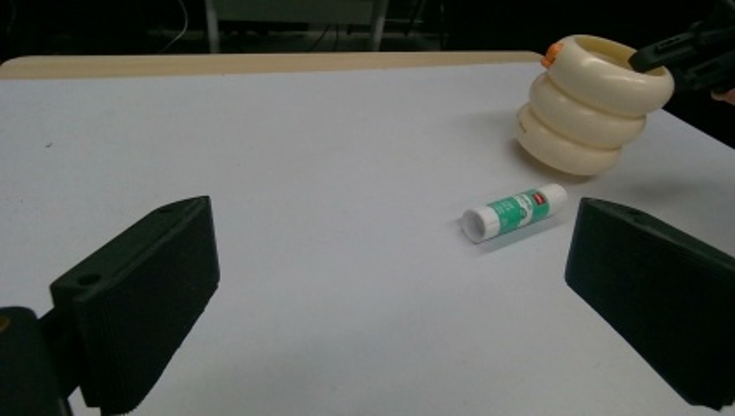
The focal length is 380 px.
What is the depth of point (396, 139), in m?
0.369
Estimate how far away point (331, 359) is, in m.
0.201
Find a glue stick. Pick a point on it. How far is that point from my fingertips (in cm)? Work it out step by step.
Where the fingertips would meet: at (401, 214), depth ≈ 11.2 cm
Glue stick: at (513, 212), depth ≈ 28.4 cm
Ahead = object depth - fingertip depth = 28.4 - 11.2 = 17.2 cm
Right of the fingertips ≈ 10.0 cm
Down from the fingertips ≈ 0.1 cm
Straight-line distance = sqrt(ahead^2 + right^2 + down^2) = sqrt(17.2^2 + 10.0^2 + 0.1^2) = 19.9 cm
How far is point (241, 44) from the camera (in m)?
1.912
